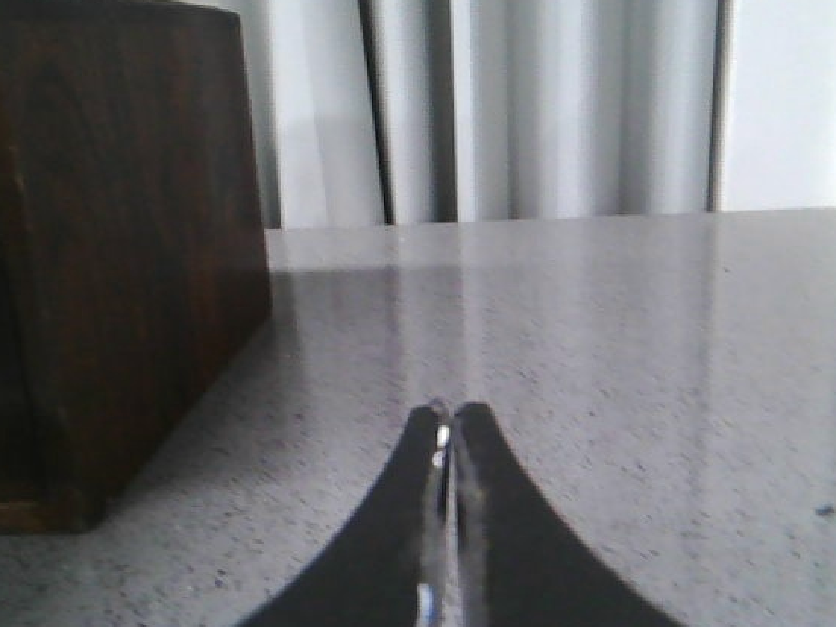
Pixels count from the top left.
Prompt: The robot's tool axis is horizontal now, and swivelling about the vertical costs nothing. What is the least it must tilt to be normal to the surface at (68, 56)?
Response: About 0°

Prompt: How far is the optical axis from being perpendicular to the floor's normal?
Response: About 20°

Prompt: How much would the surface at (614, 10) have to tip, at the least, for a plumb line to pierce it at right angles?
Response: About 90°

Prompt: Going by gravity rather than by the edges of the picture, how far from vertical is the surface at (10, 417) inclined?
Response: About 2°

